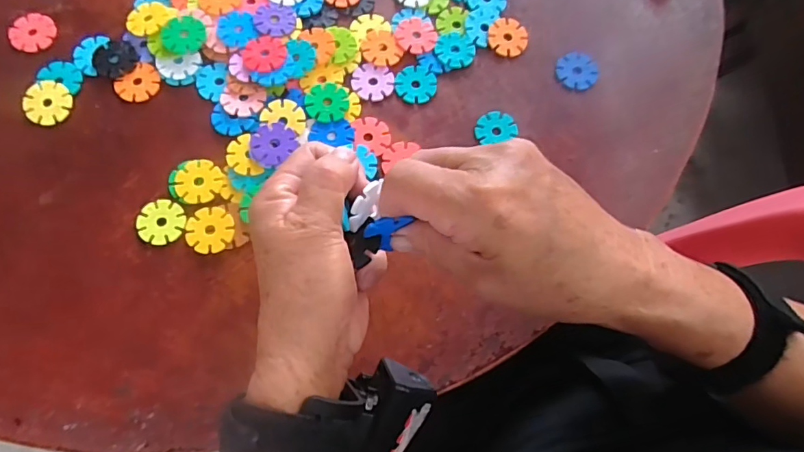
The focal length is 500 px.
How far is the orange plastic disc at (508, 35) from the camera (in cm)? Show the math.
Edges: (487, 37), (529, 37)
Physical size ≈ 3.3 cm
Size in the image = 529 - 487 = 42 px
Distance = focal length × physical size / size in the image = 500 × 3.3 / 42 = 39.3 cm
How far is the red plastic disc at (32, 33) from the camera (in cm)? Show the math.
Edges: (7, 32), (58, 32)
Physical size ≈ 3.8 cm
Size in the image = 58 - 7 = 51 px
Distance = focal length × physical size / size in the image = 500 × 3.8 / 51 = 37.3 cm
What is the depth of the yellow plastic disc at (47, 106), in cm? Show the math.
Edges: (21, 103), (73, 103)
Physical size ≈ 3.8 cm
Size in the image = 73 - 21 = 52 px
Distance = focal length × physical size / size in the image = 500 × 3.8 / 52 = 36.5 cm
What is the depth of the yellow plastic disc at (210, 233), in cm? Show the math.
Edges: (185, 230), (235, 230)
Physical size ≈ 3.4 cm
Size in the image = 235 - 185 = 50 px
Distance = focal length × physical size / size in the image = 500 × 3.4 / 50 = 34.0 cm
